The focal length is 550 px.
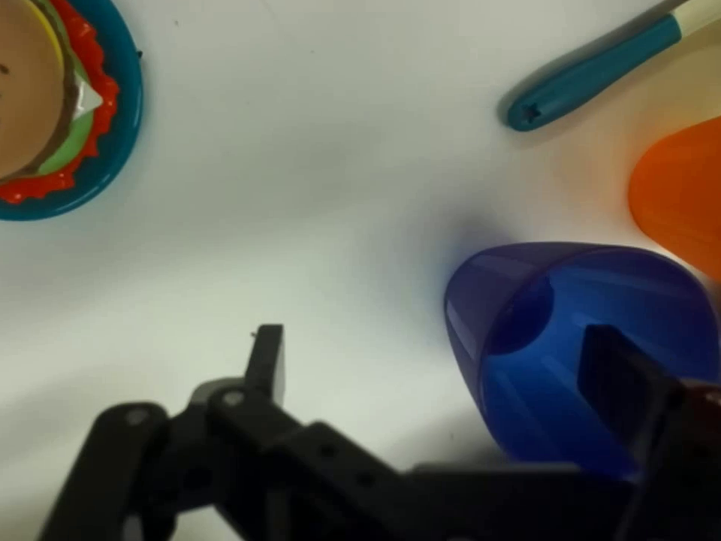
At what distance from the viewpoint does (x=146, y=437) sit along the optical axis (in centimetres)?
9.9

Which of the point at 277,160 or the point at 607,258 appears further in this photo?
the point at 277,160

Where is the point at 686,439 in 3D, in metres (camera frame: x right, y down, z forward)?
(0.055, 0.029, 0.098)

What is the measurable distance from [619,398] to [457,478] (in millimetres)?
68

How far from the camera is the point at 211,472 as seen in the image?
0.370 feet

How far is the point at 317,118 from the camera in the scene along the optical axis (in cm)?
22.0

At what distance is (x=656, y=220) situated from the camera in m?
0.228

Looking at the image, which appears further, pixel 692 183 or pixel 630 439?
pixel 692 183

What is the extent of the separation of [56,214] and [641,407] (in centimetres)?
19.5

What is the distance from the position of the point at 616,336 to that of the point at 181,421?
0.111 meters

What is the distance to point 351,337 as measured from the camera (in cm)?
24.5

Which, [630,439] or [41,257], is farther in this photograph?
[41,257]

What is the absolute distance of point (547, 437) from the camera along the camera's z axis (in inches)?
7.98

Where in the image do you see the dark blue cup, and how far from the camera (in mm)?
[521,376], 241 mm

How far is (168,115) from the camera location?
211mm

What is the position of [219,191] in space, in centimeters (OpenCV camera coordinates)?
(-5.7, -3.2, 22.1)

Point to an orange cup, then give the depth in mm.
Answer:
(705,195), 196 mm

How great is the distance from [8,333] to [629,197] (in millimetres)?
271

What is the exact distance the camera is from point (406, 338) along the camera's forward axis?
0.818 feet
